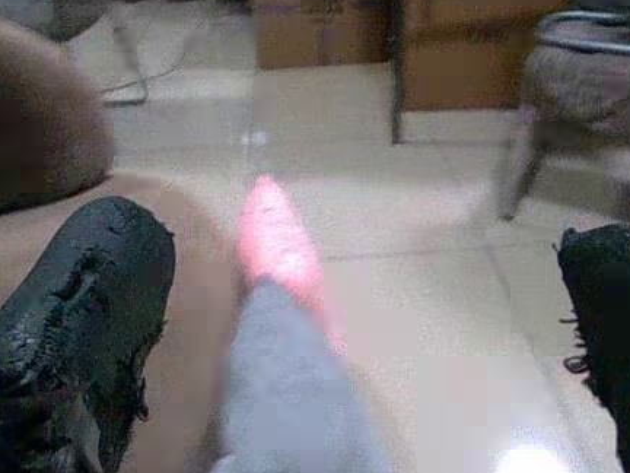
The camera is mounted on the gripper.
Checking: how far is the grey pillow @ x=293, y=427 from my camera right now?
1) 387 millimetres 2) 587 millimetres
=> 2) 587 millimetres
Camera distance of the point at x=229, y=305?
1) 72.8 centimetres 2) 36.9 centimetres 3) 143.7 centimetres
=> 1) 72.8 centimetres
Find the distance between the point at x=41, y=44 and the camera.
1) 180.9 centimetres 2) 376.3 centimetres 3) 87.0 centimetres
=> 3) 87.0 centimetres
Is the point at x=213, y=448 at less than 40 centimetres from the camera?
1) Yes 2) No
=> 2) No
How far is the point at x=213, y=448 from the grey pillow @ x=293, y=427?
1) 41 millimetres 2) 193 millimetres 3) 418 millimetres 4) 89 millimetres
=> 4) 89 millimetres
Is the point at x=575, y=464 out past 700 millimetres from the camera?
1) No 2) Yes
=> 2) Yes
